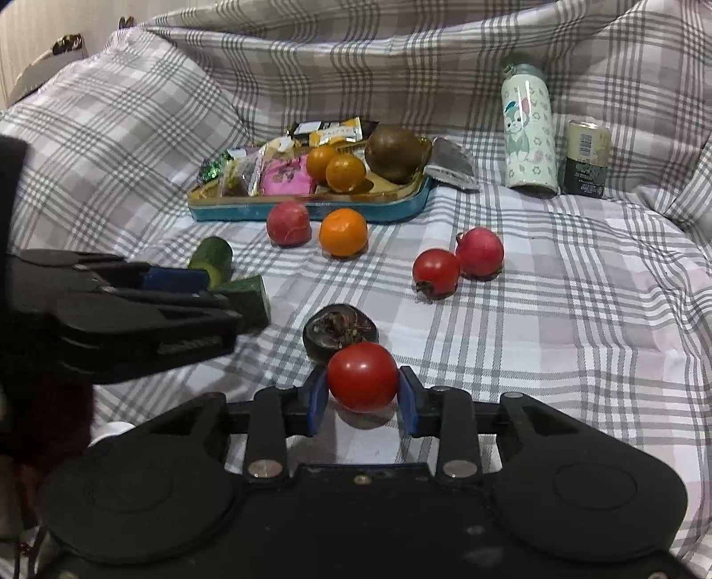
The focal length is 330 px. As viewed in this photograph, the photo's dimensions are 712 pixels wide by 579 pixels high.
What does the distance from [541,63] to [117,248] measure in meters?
0.600

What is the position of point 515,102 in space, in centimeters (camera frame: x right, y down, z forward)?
(17.9, -22.5, 32.0)

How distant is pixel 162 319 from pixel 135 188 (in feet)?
1.250

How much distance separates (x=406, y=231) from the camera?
30.0cm

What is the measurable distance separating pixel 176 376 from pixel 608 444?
0.242 metres

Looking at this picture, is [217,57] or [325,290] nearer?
[325,290]

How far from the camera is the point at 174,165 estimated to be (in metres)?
0.405

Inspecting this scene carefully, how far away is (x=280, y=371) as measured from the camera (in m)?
0.202

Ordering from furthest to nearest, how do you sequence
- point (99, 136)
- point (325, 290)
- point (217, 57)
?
point (217, 57), point (99, 136), point (325, 290)

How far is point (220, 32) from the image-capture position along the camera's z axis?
38.0cm

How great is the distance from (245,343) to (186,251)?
0.571 ft

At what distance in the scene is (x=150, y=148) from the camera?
374mm

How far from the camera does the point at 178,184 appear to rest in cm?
41.0

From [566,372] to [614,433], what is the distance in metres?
0.050

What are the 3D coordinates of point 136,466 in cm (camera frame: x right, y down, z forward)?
(-4.5, 3.4, 4.7)

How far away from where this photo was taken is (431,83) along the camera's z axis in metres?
0.398

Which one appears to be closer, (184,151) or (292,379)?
(292,379)

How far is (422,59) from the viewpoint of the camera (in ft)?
1.139

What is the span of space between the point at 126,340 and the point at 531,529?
0.379 feet

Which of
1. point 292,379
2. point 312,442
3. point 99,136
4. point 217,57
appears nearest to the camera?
point 312,442

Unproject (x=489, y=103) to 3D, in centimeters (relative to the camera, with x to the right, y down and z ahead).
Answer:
(17.3, -26.1, 38.6)

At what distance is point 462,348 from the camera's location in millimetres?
198

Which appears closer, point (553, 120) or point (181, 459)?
point (181, 459)
